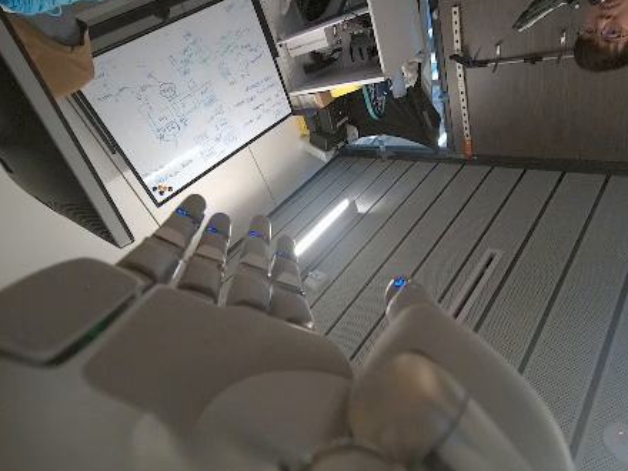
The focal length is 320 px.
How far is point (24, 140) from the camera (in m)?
0.47
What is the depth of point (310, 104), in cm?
228.3
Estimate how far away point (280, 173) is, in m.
2.62
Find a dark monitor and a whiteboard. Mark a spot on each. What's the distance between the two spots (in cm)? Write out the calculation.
Dark monitor: pixel (34, 96), depth ~ 39.7 cm
Whiteboard: pixel (183, 80), depth ~ 181.9 cm
Difference across the image ~ 75.2 cm
Depth difference = 181.9 - 39.7 = 142.2 cm
Total distance = sqrt(difference across the image**2 + depth difference**2) = sqrt(75.2**2 + 142.2**2) = 160.9 cm
